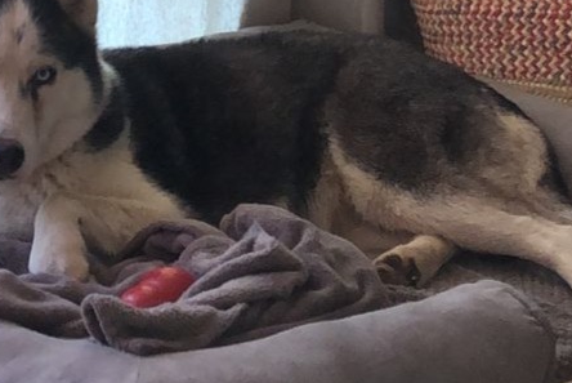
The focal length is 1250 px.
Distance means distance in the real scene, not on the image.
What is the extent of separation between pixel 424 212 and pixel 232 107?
0.43 m

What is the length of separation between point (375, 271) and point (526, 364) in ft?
1.07

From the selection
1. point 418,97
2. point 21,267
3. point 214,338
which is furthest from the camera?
point 418,97

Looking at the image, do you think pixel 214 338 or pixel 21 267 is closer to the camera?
pixel 214 338

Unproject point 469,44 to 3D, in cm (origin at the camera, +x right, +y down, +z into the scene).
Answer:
(43, -34, 294)

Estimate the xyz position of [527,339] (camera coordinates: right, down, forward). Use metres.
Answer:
(0.35, 0.21, 1.80)

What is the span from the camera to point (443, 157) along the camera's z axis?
7.84 ft

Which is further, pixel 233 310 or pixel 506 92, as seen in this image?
pixel 506 92

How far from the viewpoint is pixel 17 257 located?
6.81 feet

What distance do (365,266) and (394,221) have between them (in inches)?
17.8

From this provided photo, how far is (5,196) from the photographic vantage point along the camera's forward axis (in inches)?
85.1

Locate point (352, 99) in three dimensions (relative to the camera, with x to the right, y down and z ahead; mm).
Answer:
(131, -181, 2484)

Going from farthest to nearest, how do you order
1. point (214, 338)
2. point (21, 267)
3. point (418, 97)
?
point (418, 97), point (21, 267), point (214, 338)

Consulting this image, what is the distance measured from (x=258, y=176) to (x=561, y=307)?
64cm

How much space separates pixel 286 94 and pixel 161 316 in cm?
94

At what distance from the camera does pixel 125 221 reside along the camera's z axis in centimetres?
218

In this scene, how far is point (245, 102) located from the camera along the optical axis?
247 centimetres

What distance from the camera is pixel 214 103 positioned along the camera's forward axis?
8.03ft

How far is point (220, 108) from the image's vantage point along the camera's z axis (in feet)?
8.03

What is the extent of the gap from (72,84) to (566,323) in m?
0.91

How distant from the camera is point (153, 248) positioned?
2.14m

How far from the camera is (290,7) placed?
3147 millimetres

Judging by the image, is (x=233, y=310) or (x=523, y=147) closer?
(x=233, y=310)
